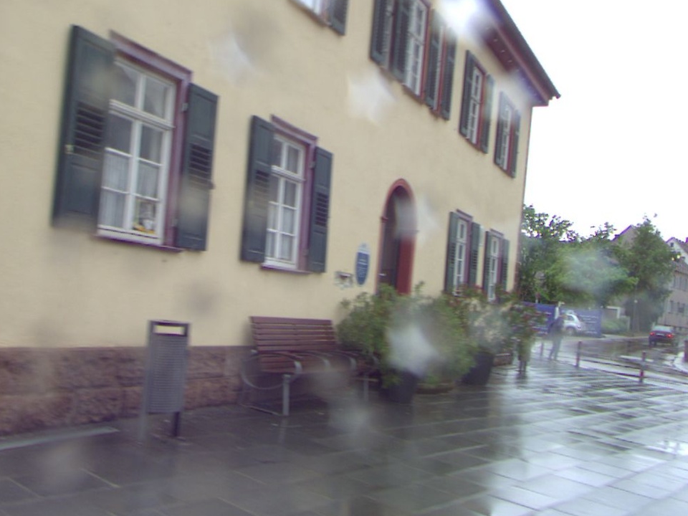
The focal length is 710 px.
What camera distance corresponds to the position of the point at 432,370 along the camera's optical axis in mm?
9161

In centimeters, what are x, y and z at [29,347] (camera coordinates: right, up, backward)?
(-236, -65, -504)

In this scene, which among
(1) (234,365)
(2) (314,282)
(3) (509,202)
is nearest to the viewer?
(1) (234,365)

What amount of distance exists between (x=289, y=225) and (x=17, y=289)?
169 inches

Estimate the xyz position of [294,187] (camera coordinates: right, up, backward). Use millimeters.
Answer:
(-641, 867, -9098)

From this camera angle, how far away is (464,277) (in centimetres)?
1551

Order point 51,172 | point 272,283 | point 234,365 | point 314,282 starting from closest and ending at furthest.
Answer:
point 51,172, point 234,365, point 272,283, point 314,282

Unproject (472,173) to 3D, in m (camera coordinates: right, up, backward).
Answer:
(2.61, 1.68, -15.31)

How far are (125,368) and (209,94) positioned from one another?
2.70 m

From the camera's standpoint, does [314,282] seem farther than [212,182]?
Yes

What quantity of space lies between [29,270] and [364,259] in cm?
615

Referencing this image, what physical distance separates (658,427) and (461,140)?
616 centimetres

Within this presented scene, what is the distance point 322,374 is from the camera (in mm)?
7767

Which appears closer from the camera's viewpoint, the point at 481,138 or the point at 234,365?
the point at 234,365

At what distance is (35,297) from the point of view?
510cm

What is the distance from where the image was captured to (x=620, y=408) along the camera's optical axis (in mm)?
12854

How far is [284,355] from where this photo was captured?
24.1ft

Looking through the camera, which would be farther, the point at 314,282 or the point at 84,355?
the point at 314,282

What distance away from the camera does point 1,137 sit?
4.76m

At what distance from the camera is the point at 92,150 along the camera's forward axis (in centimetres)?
556

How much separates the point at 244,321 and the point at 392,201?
6.21 meters

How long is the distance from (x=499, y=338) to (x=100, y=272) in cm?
879

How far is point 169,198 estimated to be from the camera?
21.6 ft
